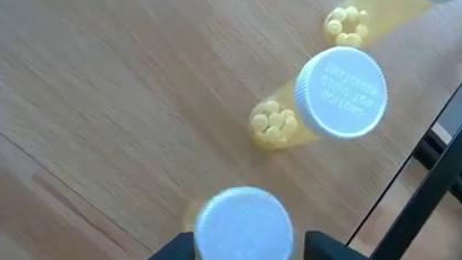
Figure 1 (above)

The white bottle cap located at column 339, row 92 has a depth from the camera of 103mm.
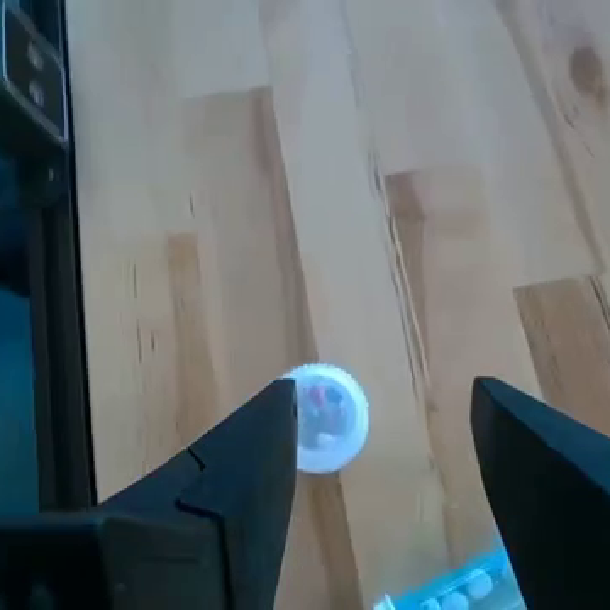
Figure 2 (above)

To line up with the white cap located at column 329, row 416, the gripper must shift left.
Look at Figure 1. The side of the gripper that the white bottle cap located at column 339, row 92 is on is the right.
